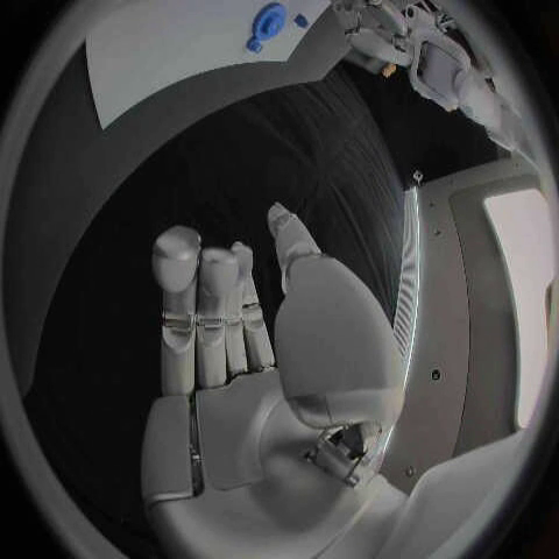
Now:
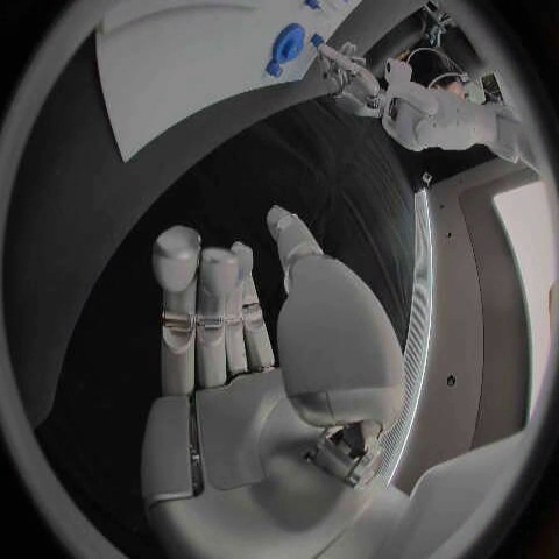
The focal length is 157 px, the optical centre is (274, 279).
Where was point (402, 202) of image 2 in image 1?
[392, 197]
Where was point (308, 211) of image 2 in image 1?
[292, 197]
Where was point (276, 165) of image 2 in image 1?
[263, 150]
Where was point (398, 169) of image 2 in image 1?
[389, 165]
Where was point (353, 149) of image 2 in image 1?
[343, 140]
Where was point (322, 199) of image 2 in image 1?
[308, 186]
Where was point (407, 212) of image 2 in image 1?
[395, 207]
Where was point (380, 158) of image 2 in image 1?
[370, 152]
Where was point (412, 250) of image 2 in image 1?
[400, 245]
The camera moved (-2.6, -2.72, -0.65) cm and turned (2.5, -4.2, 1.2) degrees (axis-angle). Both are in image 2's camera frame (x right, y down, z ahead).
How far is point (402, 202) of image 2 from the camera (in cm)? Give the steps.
Match in image 1: (392, 197)
Lens distortion: too large to triangulate
Depth ≈ 153.8 cm
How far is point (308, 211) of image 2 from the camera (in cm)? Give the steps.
Match in image 1: (292, 197)
Lens distortion: too large to triangulate
Depth ≈ 78.6 cm
